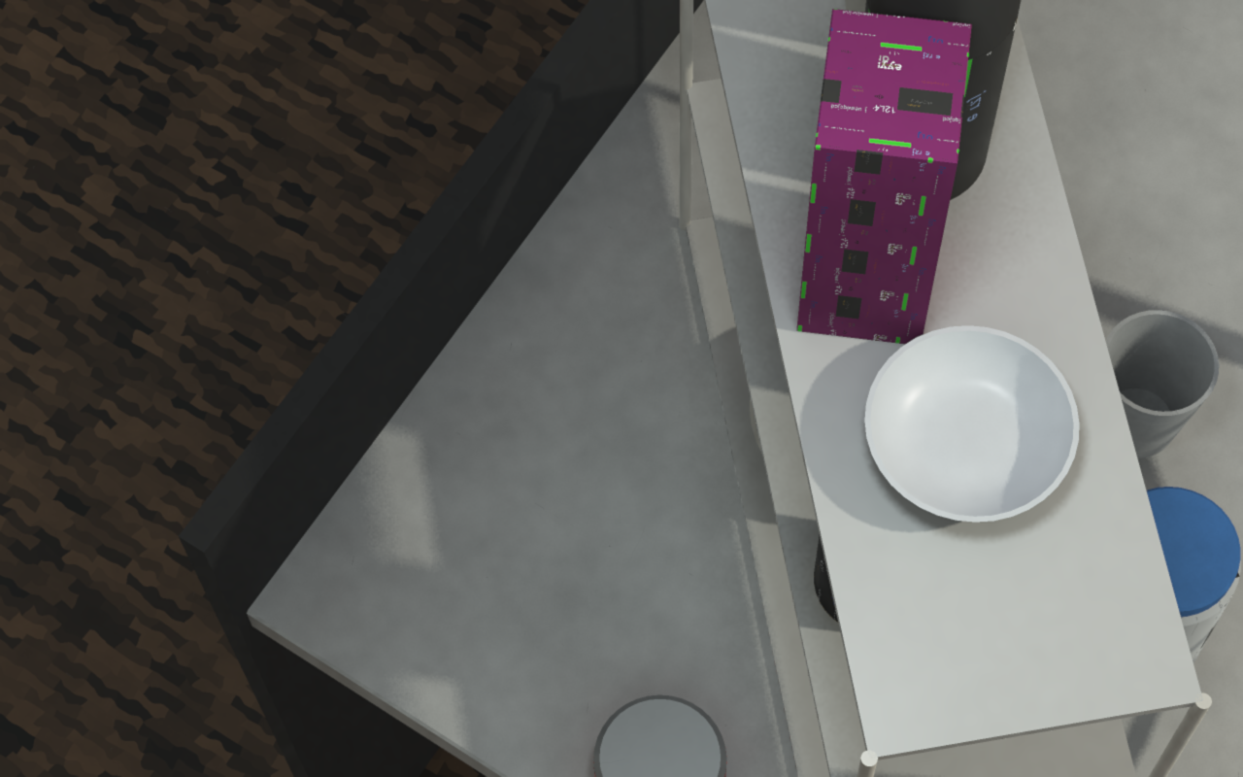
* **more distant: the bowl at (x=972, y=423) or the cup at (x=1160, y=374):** The cup
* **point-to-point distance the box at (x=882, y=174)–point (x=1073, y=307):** 0.22 m
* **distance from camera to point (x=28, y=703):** 2.45 m
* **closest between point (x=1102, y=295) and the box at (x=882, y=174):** The box at (x=882, y=174)
